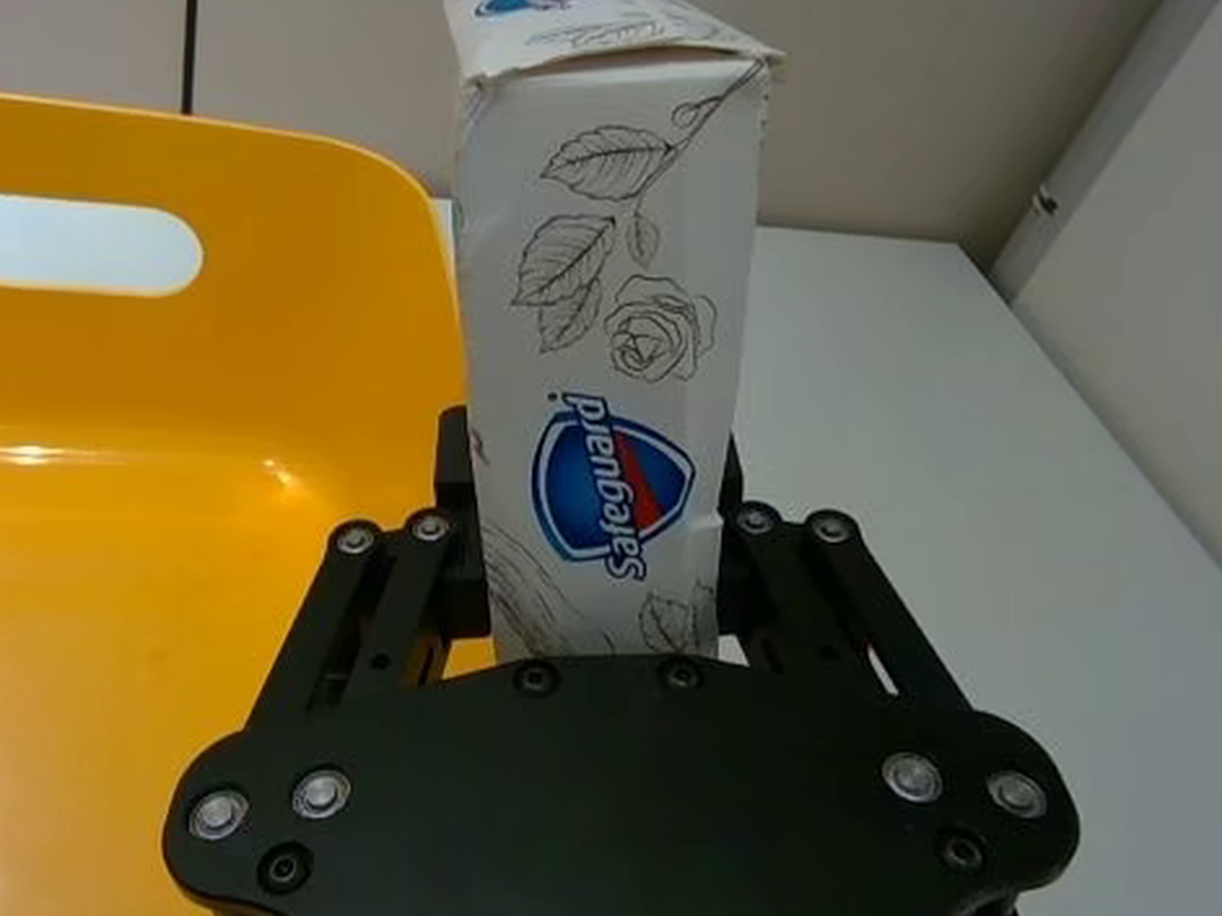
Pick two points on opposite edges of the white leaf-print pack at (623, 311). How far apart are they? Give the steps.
True size ≈ 3.2 cm
Opposite edges: (464, 313), (747, 310)
Apparent size = √((747 − 464)² + (313 − 310)²) = 283 px
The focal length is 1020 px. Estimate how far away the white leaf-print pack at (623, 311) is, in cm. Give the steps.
Distance = focal length × true size ÷ apparent size = 1020 × 3.2 ÷ 283 = 11.5 cm
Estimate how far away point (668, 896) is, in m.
0.091
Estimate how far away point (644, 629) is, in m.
0.138
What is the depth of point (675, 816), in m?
0.099
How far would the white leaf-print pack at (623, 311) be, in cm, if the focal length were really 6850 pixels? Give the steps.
Distance = focal length × true size ÷ apparent size = 6850 × 3.2 ÷ 283 = 77.5 cm
